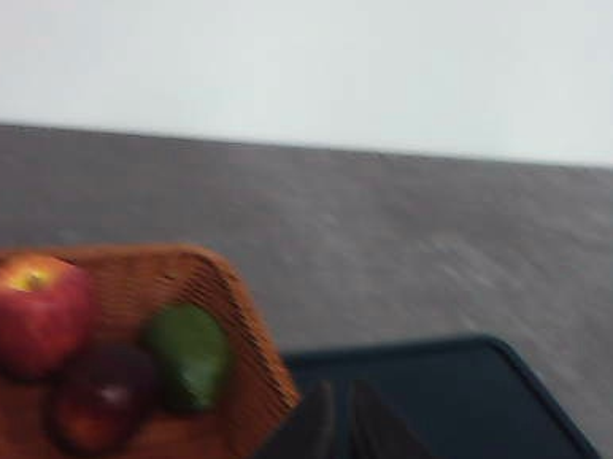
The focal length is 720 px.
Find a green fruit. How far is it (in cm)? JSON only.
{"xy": [188, 342], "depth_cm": 46.1}
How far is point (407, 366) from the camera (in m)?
0.608
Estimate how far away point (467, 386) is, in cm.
61.0
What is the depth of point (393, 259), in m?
0.752
